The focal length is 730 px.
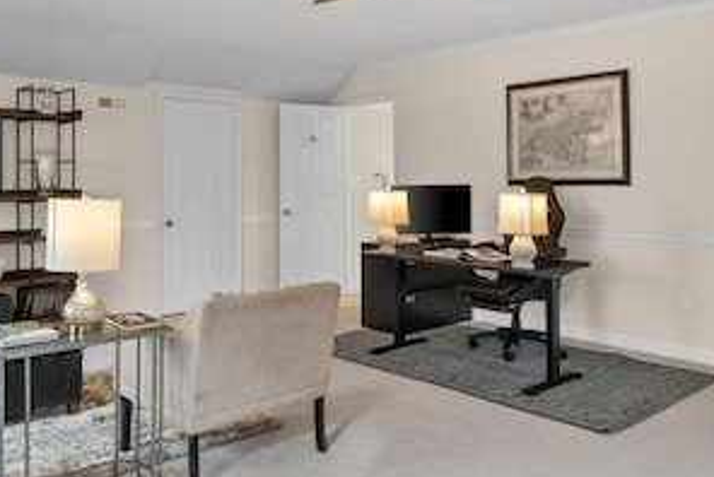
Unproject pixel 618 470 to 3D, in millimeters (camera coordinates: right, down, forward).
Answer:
(1128, 996, 3355)

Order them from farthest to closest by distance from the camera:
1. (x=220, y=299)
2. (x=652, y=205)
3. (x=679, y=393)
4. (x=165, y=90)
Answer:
1. (x=165, y=90)
2. (x=652, y=205)
3. (x=679, y=393)
4. (x=220, y=299)

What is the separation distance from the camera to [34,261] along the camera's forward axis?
5742 millimetres

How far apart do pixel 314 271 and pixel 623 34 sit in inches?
153

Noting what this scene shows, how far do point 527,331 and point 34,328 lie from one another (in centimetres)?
373

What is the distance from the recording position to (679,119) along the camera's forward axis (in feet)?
16.7

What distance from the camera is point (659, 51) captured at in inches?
202

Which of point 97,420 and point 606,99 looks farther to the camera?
point 606,99

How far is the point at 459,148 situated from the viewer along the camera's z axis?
643cm

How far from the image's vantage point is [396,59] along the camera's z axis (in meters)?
6.86

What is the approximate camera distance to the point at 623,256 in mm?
5448

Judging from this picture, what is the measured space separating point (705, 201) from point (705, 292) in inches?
24.1

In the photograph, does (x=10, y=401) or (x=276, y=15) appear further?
(x=276, y=15)

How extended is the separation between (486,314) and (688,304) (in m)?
1.67

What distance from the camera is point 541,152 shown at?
582cm

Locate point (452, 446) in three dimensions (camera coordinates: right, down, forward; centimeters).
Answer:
(44, 98, 362)

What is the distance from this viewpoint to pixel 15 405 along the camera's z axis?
3.77 metres

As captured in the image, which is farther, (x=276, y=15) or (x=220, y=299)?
(x=276, y=15)

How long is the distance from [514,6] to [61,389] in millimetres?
3672

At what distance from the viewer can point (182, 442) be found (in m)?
3.66

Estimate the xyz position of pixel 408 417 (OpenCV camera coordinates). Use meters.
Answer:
(0.27, 0.94, 4.01)

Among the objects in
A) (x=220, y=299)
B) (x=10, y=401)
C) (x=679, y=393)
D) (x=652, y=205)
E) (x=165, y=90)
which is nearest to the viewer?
(x=220, y=299)

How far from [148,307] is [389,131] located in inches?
137
